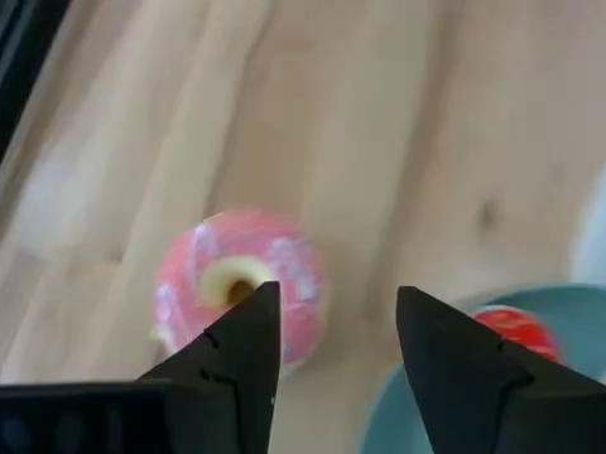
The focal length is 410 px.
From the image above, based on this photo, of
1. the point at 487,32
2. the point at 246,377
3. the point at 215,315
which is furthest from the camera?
the point at 487,32

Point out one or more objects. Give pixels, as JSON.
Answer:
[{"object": "pink-frosted donut", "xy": [236, 289]}]

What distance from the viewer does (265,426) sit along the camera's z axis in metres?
0.083

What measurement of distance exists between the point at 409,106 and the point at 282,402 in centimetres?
17.2

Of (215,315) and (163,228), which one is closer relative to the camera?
(215,315)

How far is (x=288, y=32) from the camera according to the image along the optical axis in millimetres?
243

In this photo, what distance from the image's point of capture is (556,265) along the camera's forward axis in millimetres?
199

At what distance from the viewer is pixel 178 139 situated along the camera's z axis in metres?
0.241

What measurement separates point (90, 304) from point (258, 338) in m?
0.196

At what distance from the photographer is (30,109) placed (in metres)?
0.260

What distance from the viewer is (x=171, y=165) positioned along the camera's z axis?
23.9 centimetres

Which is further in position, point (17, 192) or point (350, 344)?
point (17, 192)

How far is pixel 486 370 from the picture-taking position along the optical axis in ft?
0.212

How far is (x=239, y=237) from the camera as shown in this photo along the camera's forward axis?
0.647 ft

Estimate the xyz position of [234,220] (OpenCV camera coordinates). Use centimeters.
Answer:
(-3.4, -0.3, 20.1)

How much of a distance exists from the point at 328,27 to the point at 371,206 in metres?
0.111

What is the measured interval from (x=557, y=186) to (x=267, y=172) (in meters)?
0.152

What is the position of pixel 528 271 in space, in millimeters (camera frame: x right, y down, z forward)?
(112, 22, 201)
